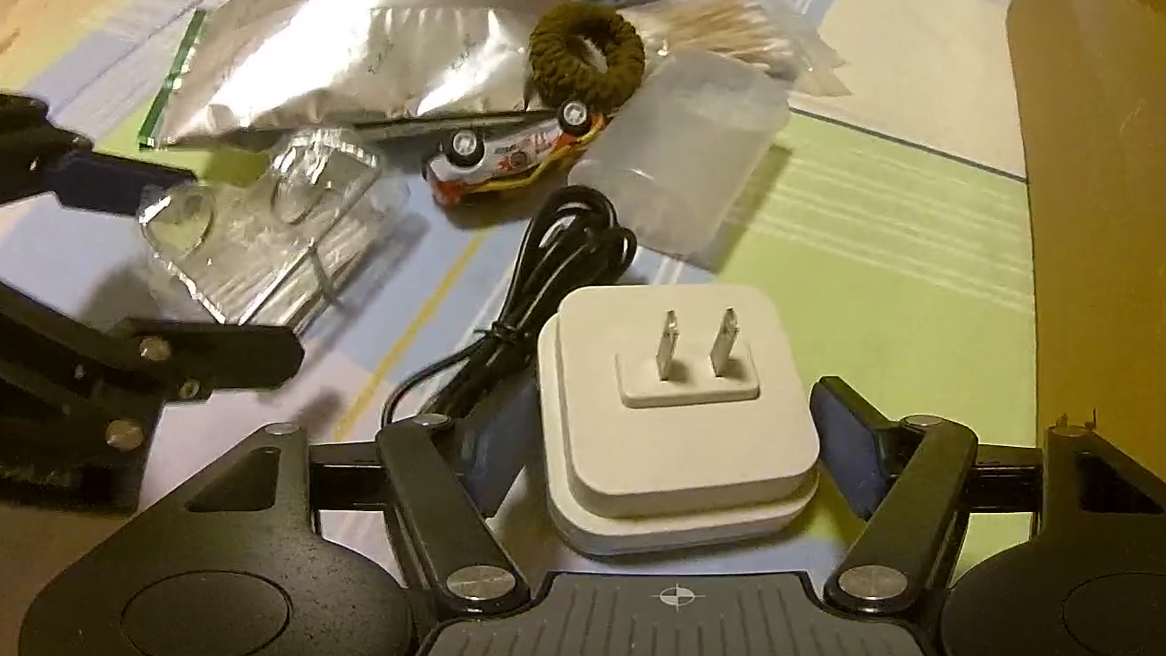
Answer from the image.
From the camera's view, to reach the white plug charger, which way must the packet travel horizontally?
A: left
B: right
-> B
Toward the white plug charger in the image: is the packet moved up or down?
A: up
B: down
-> B
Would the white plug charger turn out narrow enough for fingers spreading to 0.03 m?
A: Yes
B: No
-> B
